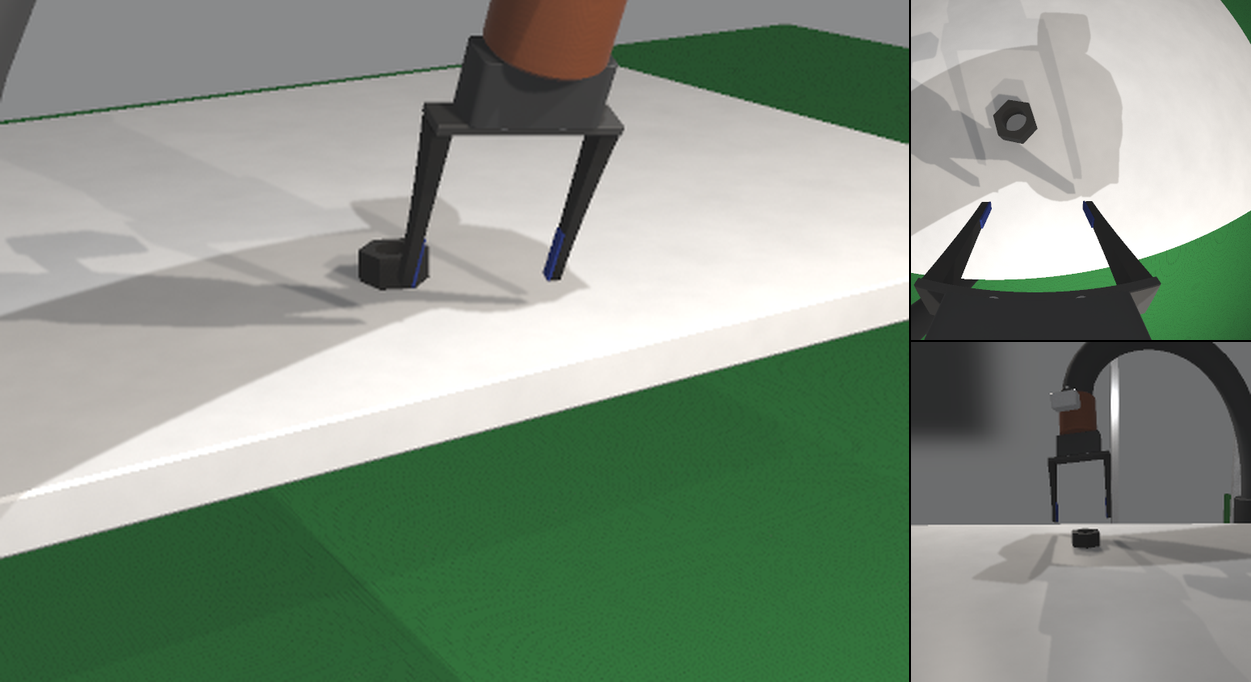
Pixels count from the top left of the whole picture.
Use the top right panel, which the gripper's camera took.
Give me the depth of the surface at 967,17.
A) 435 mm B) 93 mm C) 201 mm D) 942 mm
C) 201 mm
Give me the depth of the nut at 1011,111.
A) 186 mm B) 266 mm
A) 186 mm
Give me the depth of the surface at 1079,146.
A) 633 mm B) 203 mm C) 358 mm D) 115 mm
B) 203 mm
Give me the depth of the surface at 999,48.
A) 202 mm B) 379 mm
A) 202 mm
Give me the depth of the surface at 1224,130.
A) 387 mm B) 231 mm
B) 231 mm
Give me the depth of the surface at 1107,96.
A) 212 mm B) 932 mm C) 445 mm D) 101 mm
A) 212 mm
